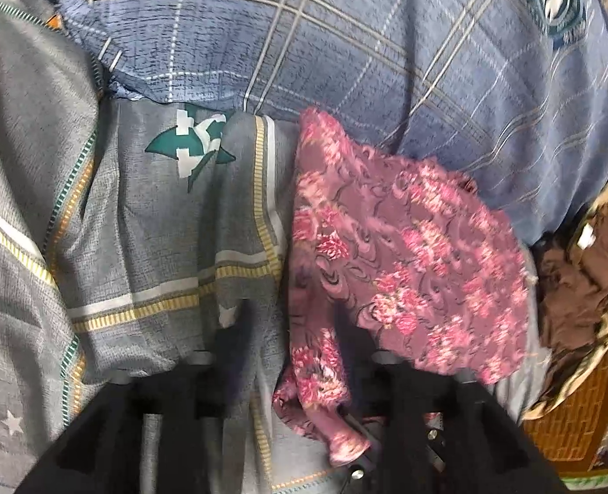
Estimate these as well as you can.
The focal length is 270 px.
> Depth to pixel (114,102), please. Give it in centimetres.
14.3 cm.
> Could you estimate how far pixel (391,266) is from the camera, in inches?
7.4 in.
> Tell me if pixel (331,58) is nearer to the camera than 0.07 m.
No.
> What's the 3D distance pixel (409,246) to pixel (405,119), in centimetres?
11.2 cm.
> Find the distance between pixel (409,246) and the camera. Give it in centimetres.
20.2 cm.
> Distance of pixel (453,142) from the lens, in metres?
0.232 m.
